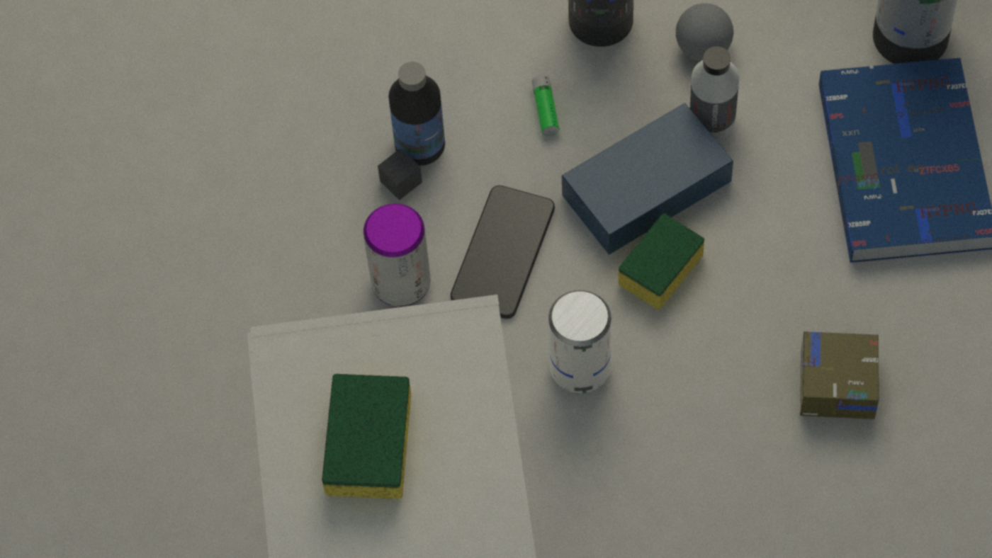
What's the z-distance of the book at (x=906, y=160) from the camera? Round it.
Approx. 2.9m

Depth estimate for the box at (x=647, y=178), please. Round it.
Approx. 2.9m

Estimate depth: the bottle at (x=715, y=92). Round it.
Approx. 2.9m

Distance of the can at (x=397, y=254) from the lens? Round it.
Approx. 2.8m

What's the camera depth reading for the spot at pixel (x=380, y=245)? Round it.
Approx. 2.8m

